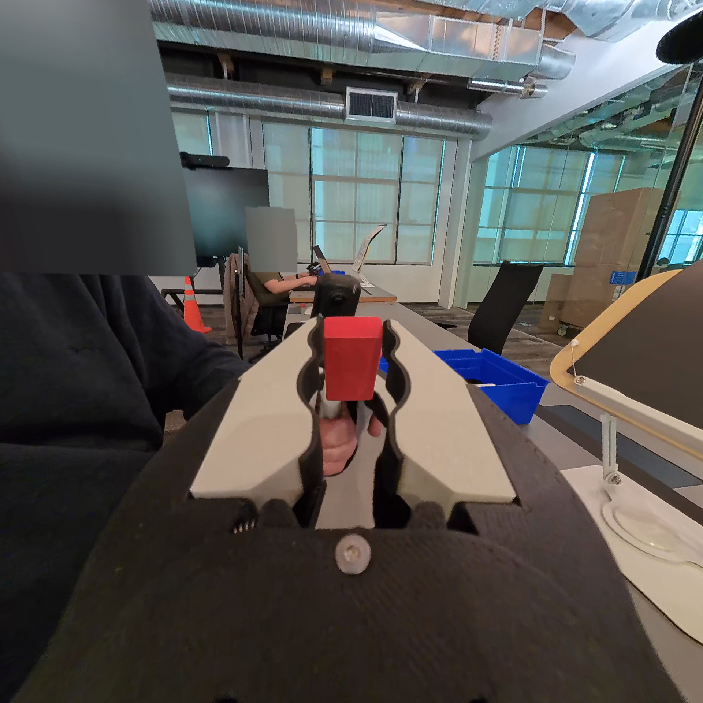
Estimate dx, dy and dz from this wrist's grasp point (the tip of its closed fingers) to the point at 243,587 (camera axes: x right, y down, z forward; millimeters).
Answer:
(-17, 51, -107)

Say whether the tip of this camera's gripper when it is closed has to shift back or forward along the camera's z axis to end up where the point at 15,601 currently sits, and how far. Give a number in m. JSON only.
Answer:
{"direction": "forward", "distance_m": 0.042}

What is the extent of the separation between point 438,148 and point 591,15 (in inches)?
109.09

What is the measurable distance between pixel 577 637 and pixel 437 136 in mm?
6224

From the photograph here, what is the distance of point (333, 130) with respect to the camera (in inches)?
183.12

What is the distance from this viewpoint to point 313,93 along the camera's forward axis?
12.471 ft

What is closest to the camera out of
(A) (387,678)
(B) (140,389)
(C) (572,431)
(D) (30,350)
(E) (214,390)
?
(A) (387,678)

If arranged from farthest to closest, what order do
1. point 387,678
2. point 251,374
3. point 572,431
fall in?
point 572,431, point 251,374, point 387,678

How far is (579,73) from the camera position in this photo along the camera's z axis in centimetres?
294.7

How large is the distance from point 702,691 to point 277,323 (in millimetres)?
2408

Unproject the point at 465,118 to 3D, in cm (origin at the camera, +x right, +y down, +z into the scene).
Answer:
(161.7, -329.9, 418.2)

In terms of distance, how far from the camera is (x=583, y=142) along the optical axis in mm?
4512

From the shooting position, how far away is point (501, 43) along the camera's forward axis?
9.146 ft

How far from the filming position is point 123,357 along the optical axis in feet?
1.023

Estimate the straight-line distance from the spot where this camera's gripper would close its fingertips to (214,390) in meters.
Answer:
0.319

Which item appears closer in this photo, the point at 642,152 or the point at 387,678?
the point at 387,678

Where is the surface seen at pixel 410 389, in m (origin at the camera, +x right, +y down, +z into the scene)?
(0.018, 0.012, 0.091)

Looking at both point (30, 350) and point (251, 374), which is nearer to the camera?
point (251, 374)

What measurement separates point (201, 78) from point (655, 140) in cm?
614.5

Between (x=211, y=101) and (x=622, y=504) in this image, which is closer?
(x=622, y=504)

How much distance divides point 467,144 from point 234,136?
353.4 cm

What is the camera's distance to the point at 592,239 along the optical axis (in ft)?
10.980

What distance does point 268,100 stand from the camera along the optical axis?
372.6 cm

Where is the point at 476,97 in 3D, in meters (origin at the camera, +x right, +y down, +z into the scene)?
(1.875, -3.797, 4.410)

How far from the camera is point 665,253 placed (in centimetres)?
372.4

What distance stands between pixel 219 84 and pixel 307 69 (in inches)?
47.62

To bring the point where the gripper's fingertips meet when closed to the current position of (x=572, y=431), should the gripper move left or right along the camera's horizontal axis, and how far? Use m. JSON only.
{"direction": "right", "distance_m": 0.444}
